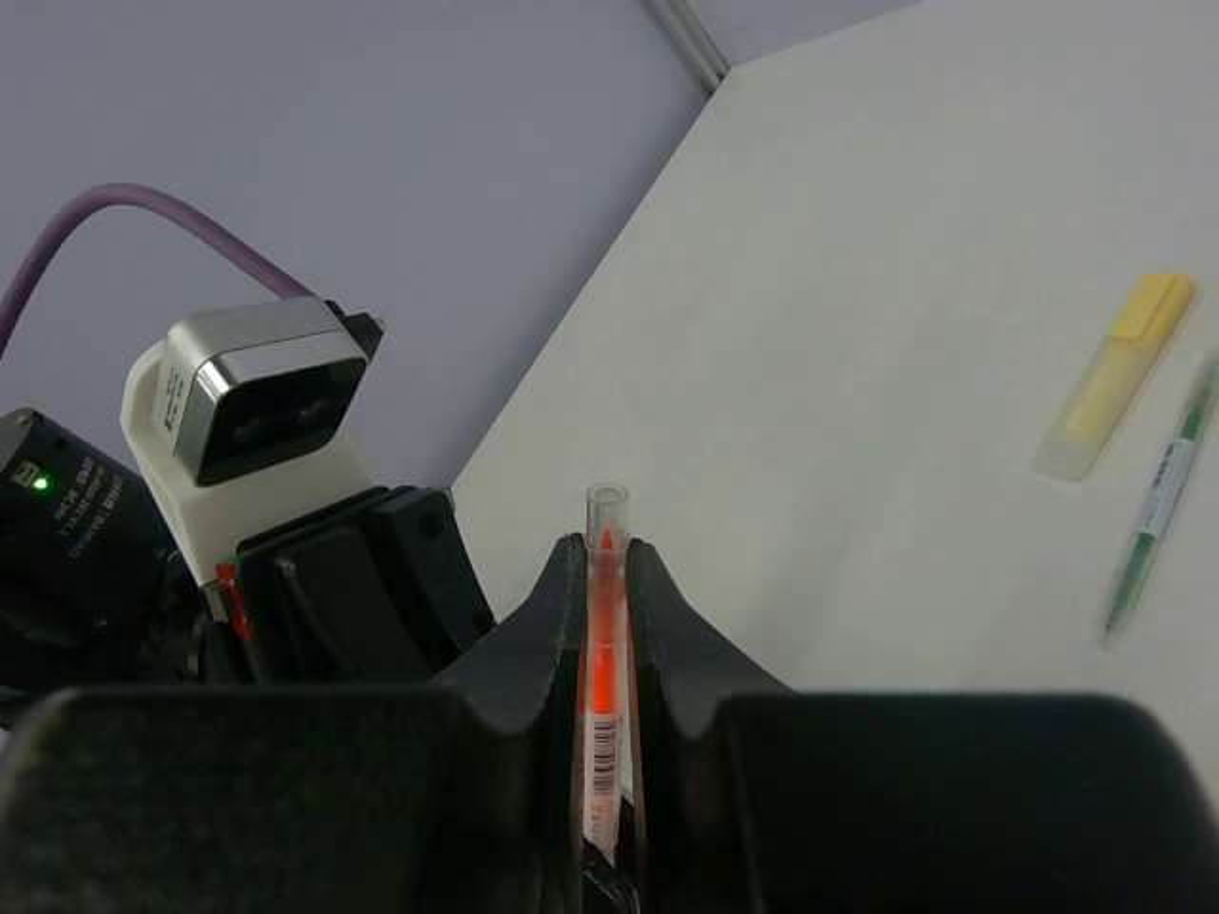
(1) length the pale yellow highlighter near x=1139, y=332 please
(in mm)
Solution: That's around 114 mm.
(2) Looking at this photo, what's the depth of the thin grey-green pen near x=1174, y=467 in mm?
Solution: I'd estimate 320 mm.
